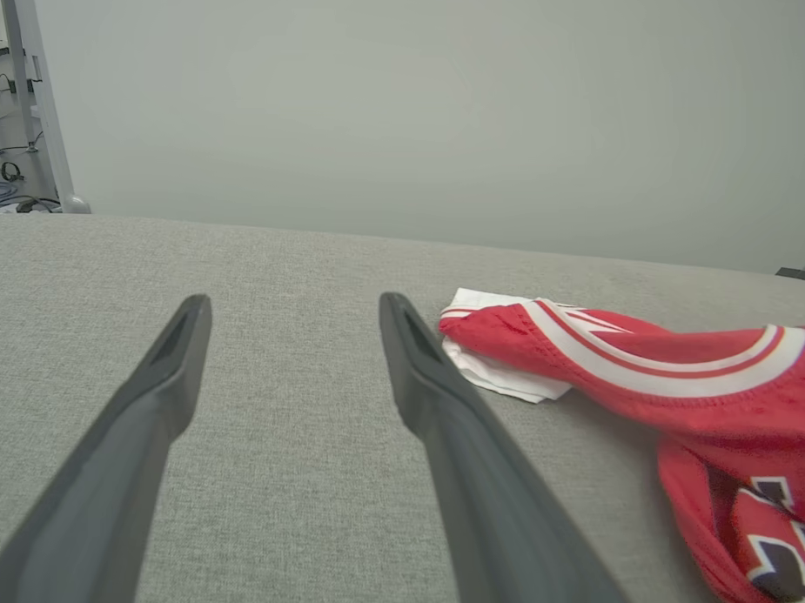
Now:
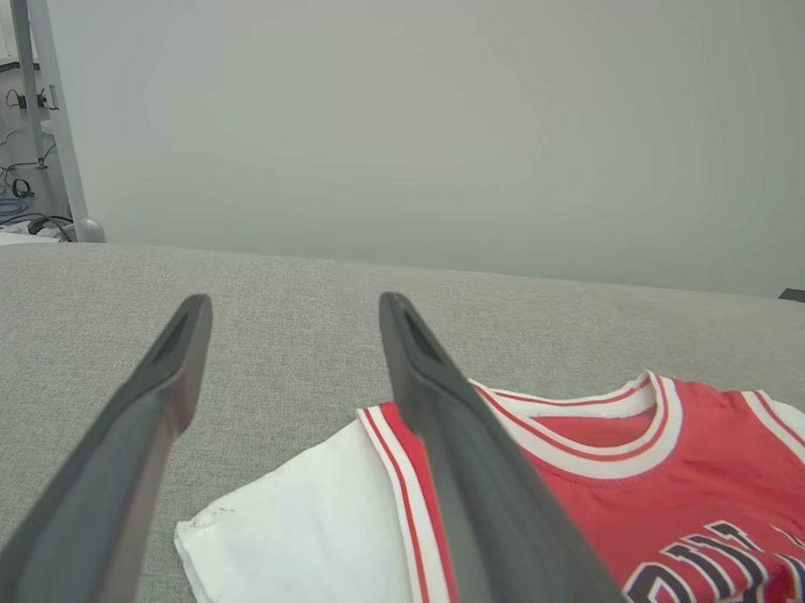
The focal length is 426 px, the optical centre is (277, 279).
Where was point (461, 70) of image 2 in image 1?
[453, 38]
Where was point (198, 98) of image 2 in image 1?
[185, 69]
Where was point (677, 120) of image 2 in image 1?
[673, 91]
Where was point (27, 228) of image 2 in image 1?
[15, 210]
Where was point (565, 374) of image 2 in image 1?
hidden
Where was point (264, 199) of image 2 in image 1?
[254, 175]
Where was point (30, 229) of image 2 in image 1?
[19, 210]
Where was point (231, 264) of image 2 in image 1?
[215, 233]
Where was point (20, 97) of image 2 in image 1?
[10, 81]
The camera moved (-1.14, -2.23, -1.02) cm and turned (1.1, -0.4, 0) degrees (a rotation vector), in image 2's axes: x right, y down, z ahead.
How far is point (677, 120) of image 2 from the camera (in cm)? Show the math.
Same point in image 1: (673, 91)
Lens distortion: too large to triangulate
Depth ≈ 50.4 cm
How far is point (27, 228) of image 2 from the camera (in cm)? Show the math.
Same point in image 1: (15, 210)
Lens distortion: small
Without the rotation = (15, 210) rotated by (-1.1, 0.4, 0) degrees = (20, 219)
Shift in y = 219 - 228 = -9 px, too small to triangulate
Depth ≈ 109.4 cm
